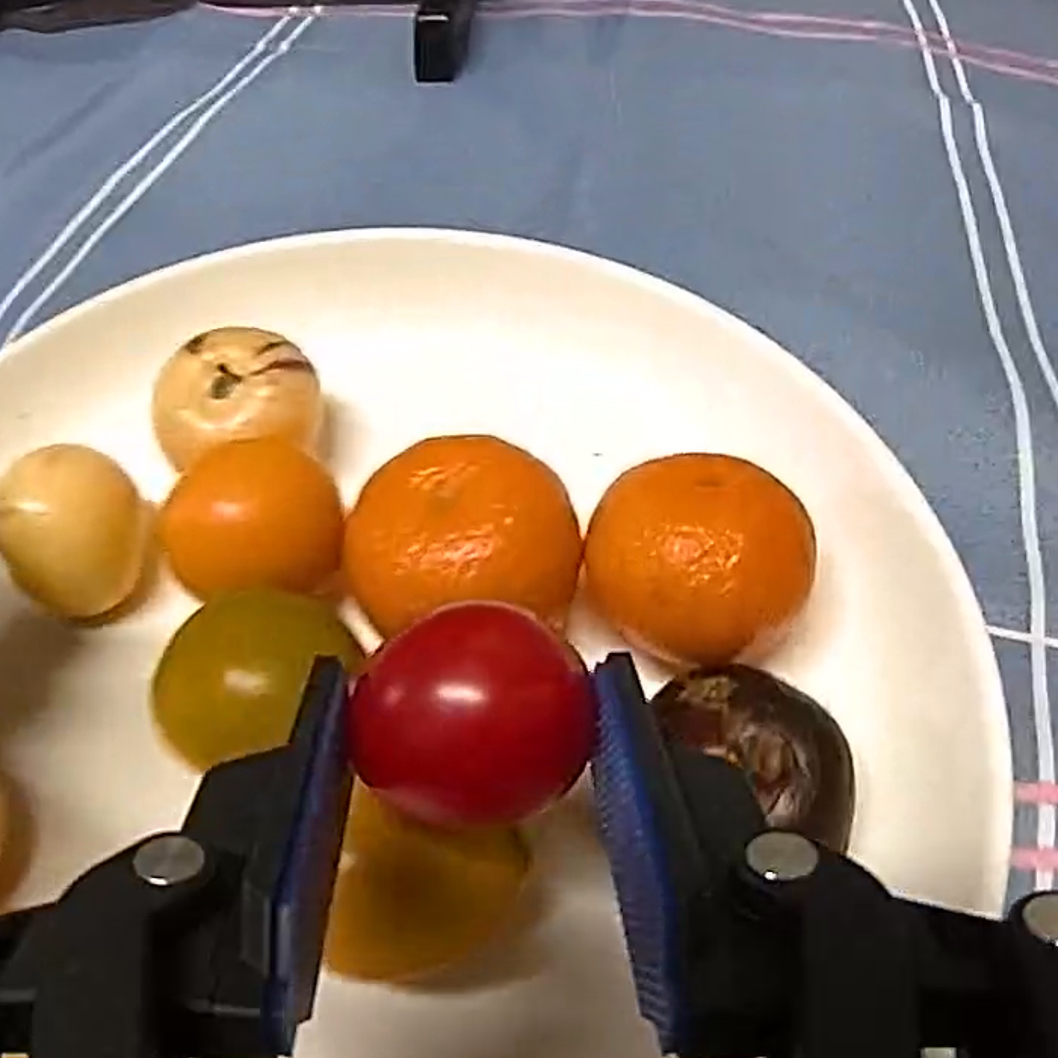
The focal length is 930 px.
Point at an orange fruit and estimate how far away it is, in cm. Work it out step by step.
Location: (696, 555)
Endpoints: (585, 559), (815, 559)
Size in pixels = 815 - 585 = 230 px
True size: about 4.3 cm
Depth = focal length * true size / size in pixels = 930 * 4.3 / 230 = 17.4 cm
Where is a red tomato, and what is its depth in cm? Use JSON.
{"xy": [469, 718], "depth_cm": 10.6}
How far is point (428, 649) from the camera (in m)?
0.111
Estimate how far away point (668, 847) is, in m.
0.082
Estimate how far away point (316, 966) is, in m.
0.080
